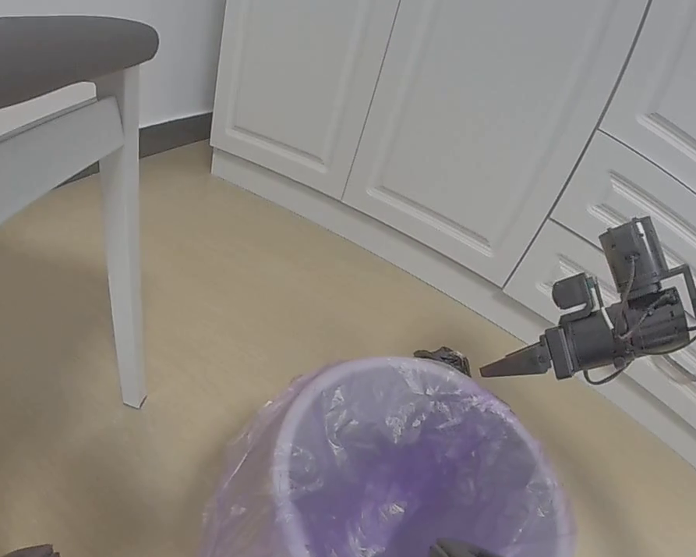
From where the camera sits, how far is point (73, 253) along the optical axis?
655 mm

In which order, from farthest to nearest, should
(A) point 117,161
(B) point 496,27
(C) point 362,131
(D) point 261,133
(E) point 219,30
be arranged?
1. (E) point 219,30
2. (D) point 261,133
3. (C) point 362,131
4. (B) point 496,27
5. (A) point 117,161

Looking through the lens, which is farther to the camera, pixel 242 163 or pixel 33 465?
pixel 242 163

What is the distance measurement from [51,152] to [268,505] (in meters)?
0.234

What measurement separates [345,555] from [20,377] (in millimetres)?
476

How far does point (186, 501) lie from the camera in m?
0.386

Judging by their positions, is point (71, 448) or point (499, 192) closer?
point (71, 448)

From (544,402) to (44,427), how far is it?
2.798 feet

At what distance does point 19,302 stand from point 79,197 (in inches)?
15.27

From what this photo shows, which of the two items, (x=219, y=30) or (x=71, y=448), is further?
(x=219, y=30)

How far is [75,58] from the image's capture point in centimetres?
15.6

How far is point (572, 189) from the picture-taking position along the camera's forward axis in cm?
72.5

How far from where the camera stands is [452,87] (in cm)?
75.0

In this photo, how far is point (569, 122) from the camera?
687mm

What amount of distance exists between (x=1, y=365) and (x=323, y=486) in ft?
1.634

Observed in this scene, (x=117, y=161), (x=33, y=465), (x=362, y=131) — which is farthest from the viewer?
(x=362, y=131)

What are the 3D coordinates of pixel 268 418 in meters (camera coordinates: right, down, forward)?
(-0.054, 0.099, 0.273)

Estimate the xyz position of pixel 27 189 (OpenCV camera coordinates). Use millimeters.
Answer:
(-159, -54, 166)

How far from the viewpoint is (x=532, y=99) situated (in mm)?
700

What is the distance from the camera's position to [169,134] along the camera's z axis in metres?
1.126

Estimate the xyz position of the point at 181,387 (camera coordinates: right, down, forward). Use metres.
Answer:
(-0.224, 0.147, 0.508)

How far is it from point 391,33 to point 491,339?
2.075ft

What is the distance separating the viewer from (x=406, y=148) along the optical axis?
0.835 meters
